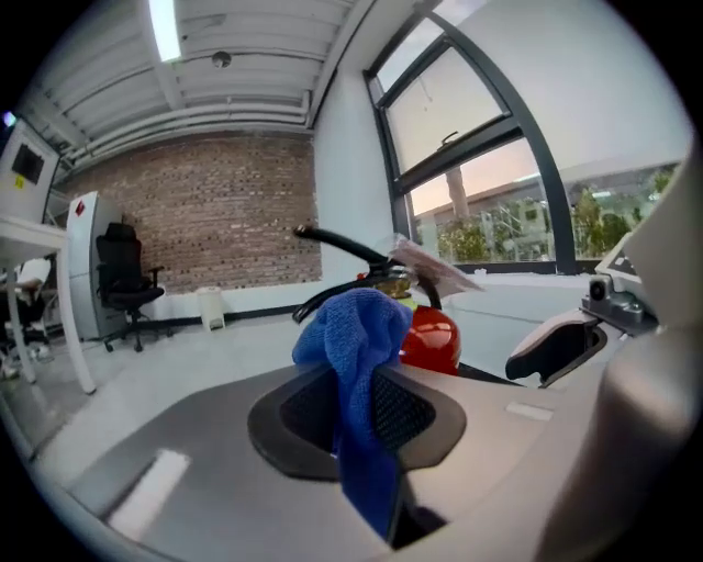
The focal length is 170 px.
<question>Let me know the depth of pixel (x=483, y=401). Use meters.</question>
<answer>0.041 meters</answer>
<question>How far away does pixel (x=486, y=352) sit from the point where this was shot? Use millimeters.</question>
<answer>419 millimeters</answer>
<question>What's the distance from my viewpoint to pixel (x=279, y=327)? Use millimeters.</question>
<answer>1374 millimeters</answer>
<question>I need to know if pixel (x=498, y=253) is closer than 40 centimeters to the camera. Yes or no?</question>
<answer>no</answer>
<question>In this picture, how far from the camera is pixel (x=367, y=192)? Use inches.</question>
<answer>42.5 inches</answer>
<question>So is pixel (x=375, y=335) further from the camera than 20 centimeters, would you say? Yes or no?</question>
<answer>no</answer>
